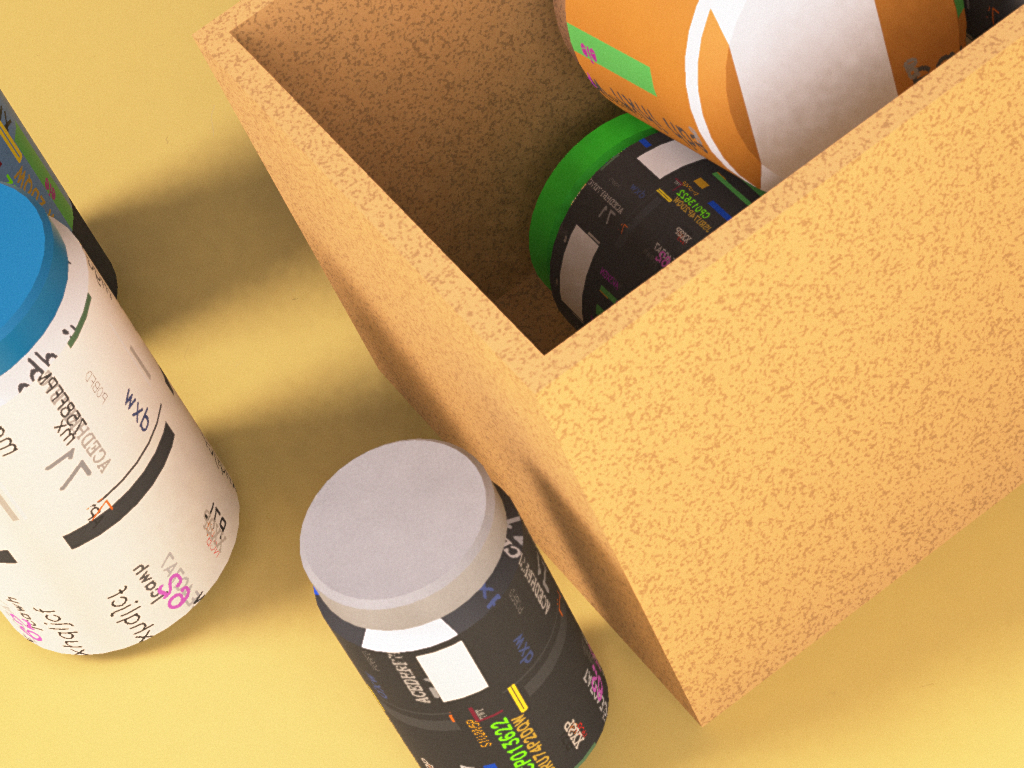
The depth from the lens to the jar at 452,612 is eight hundred sixty-four millimetres.
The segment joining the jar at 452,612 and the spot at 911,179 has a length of one hundred seventy-six millimetres.
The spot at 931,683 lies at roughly nine hundred seventeen millimetres from the camera.
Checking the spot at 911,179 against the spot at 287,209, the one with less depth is the spot at 911,179.
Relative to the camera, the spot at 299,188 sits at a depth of nine hundred forty-seven millimetres.
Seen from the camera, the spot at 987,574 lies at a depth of nine hundred thirty-four millimetres.
